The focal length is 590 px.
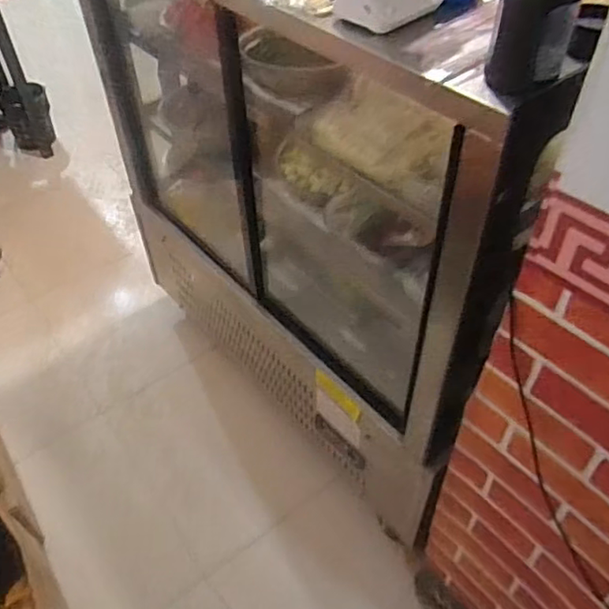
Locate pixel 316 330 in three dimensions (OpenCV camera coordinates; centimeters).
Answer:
(3.1, 6.9, 155.3)

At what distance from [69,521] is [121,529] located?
154 millimetres

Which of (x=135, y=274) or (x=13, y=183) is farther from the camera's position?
(x=13, y=183)

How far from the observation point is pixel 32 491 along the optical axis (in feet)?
5.066

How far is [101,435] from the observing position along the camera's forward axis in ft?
5.312

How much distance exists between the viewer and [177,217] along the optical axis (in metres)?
1.677

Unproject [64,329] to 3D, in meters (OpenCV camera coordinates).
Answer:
(-0.785, 0.080, 1.912)

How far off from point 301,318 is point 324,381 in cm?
18.7

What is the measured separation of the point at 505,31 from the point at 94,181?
227.0 cm

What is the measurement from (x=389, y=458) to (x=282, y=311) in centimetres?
47.2

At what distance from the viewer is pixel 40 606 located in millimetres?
1074

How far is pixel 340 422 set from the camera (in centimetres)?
155.0

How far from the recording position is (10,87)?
8.192 feet

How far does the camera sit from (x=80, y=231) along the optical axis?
2.281 m

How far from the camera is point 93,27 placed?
1.334 m

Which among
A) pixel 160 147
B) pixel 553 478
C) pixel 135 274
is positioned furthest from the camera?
pixel 135 274

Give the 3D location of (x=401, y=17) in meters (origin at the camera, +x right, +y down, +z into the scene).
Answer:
(0.115, -0.343, 0.706)

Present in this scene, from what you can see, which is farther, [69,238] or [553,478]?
[69,238]

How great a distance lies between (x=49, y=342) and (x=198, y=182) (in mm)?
742

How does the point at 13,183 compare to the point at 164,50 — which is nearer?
the point at 164,50

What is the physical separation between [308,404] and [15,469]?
81.0 cm

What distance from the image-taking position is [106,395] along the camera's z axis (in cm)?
171.0

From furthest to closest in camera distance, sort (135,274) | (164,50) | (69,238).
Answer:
(69,238) > (135,274) > (164,50)
